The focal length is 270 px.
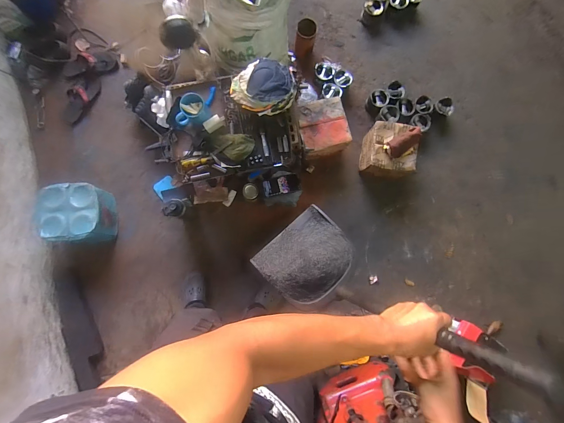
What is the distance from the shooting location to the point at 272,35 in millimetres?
1097

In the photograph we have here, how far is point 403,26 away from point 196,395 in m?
1.768

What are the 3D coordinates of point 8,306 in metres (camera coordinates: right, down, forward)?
(-0.984, 0.340, 0.958)

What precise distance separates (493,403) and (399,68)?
165.9 centimetres

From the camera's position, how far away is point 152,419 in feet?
0.546

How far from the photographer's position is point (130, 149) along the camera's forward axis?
4.244 feet

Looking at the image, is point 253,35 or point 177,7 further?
point 253,35

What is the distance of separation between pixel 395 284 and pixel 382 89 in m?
0.956

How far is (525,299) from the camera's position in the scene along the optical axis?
4.207ft

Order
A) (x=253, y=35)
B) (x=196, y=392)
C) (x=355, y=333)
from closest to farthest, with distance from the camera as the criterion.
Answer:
1. (x=196, y=392)
2. (x=355, y=333)
3. (x=253, y=35)

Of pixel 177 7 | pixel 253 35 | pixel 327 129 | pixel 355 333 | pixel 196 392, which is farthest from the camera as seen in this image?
pixel 327 129

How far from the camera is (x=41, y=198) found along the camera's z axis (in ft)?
3.518

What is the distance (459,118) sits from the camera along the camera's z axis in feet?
4.590

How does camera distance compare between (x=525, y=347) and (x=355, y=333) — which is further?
(x=525, y=347)

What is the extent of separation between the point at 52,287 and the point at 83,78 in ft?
3.203

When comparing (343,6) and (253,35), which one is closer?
(253,35)

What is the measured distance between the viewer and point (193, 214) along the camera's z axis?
126.6cm

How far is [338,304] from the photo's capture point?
3.857 ft

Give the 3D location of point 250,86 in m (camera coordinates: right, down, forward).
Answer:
(-0.103, -0.407, 0.870)

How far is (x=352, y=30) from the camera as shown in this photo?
1410 mm

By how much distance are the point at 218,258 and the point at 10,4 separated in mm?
1446

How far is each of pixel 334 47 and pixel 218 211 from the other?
1.048m

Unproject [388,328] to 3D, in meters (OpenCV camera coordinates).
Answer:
(0.164, 0.181, 0.413)
